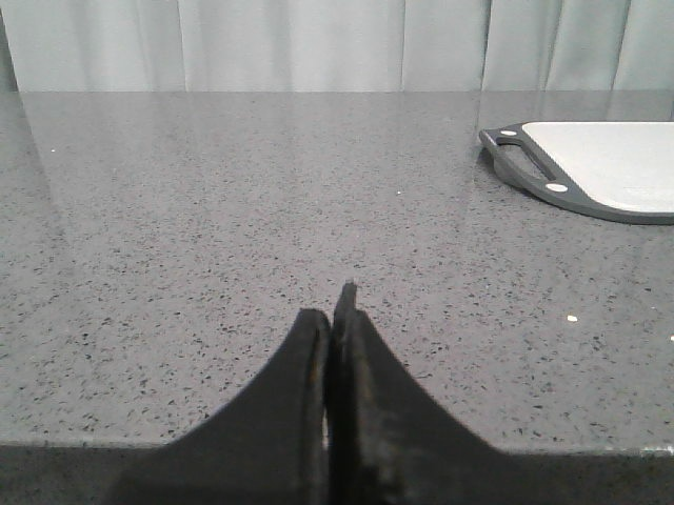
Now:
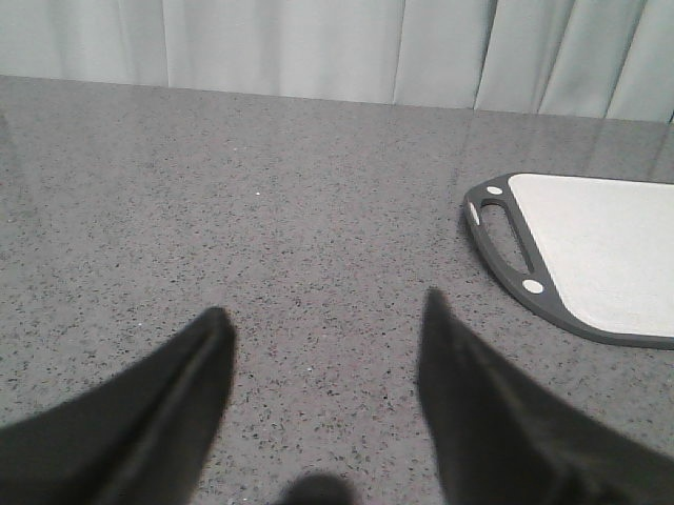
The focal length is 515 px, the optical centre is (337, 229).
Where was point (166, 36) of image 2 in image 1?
[183, 42]
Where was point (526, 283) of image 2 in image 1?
[549, 186]
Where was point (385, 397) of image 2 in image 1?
[413, 266]
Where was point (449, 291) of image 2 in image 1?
[471, 199]
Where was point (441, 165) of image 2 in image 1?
[454, 125]
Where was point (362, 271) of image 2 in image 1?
[382, 190]
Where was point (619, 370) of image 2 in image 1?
[656, 241]
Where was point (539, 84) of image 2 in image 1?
[543, 61]
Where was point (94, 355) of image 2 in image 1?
[118, 250]
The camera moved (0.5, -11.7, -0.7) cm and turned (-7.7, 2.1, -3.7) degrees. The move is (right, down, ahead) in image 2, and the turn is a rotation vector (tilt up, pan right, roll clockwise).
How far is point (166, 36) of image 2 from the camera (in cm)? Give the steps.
Match in image 1: (183, 42)
Lens distortion: small
Corrected for the turn = (183, 42) rotated by (7.7, -2.1, 3.7) degrees = (167, -55)
Parallax in y = -55 - 36 = -91 px
Pixels from centre = -55 - 229 = -284 px
Depth = (focal length · move down - pixels from centre · move ahead) / parallax = (515 · (-11.7) - (-284) · (-0.7)) / (-91) = (-6025.5 - 198.8) / (-91) = -6224.3 / (-91) = 68.4 cm
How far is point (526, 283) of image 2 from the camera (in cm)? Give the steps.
Match in image 1: (549, 186)
Lens distortion: small
Corrected for the turn = (549, 186) rotated by (7.7, -2.1, 3.7) degrees = (536, 130)
Parallax in y = 130 - 283 = -153 px
Pixels from centre = 130 - 229 = -99 px
Depth = (focal length · move down - pixels from centre · move ahead) / parallax = (515 · (-11.7) - (-99) · (-0.7)) / (-153) = (-6025.5 - 69.3) / (-153) = -6094.8 / (-153) = 39.8 cm
